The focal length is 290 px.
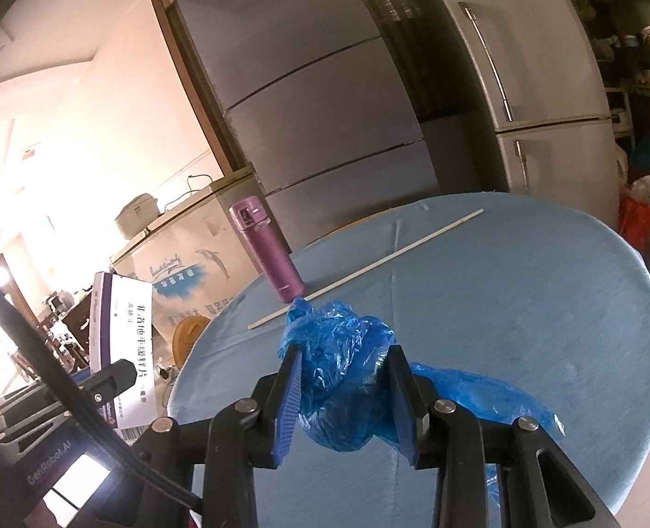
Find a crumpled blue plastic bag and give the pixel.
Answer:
[342, 367]

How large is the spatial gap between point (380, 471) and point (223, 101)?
103.3cm

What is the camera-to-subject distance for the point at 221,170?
1.667 metres

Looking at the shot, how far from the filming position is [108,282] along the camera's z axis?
14.1cm

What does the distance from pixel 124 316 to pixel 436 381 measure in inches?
7.10

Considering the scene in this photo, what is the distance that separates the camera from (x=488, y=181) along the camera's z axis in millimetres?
1088

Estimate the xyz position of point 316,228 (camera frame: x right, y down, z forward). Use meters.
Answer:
(-0.029, -0.121, 0.977)

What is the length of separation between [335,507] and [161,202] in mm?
2230

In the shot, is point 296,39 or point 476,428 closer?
point 476,428

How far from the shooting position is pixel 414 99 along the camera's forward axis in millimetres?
1243

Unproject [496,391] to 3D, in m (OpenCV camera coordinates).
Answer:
(0.065, 0.049, 0.087)

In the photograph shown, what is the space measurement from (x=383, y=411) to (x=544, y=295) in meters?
0.324

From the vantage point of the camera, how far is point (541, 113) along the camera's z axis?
59.2 cm

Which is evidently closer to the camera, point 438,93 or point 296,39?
point 296,39

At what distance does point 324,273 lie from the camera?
0.617 m

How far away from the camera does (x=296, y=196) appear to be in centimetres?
93.3

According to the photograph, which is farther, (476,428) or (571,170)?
(571,170)

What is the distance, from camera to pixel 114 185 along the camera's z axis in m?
1.971
